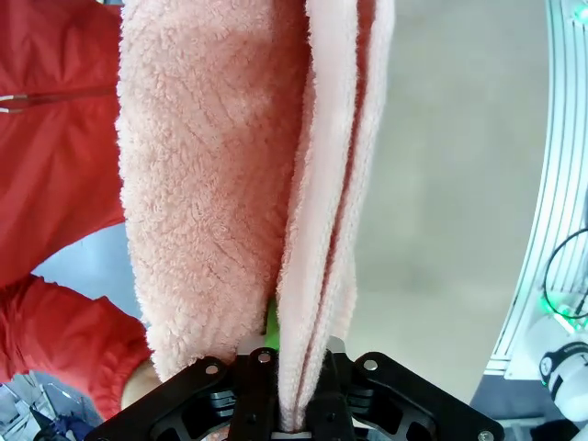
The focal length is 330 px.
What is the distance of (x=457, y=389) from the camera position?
0.533 metres

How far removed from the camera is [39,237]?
13.63 inches

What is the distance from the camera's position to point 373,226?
1.626 feet

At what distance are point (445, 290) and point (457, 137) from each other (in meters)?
0.241

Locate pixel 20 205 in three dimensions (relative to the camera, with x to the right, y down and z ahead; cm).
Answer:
(-32.3, -2.4, 30.0)

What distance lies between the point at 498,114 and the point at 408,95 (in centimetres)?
14.1

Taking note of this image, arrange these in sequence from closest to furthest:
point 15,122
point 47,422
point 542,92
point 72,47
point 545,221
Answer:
point 15,122 → point 72,47 → point 542,92 → point 545,221 → point 47,422

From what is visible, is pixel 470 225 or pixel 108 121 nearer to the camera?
pixel 108 121

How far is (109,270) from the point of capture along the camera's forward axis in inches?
71.71

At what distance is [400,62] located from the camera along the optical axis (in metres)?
0.424

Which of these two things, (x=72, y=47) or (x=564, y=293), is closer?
(x=72, y=47)

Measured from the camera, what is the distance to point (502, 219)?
0.443 meters

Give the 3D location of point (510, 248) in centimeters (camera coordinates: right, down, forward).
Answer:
(34.4, 3.6, 44.9)

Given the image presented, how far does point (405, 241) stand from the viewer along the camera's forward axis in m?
0.489

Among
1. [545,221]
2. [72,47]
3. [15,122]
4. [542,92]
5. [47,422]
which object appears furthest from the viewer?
[47,422]

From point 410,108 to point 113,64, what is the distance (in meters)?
0.421

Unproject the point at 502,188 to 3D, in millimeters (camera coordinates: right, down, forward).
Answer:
(315, -56, 432)

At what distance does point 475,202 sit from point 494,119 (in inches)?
5.06

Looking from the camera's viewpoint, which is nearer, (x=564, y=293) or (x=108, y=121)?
(x=108, y=121)

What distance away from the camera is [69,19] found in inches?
10.99

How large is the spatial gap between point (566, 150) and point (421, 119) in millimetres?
373

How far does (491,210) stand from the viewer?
0.445 metres
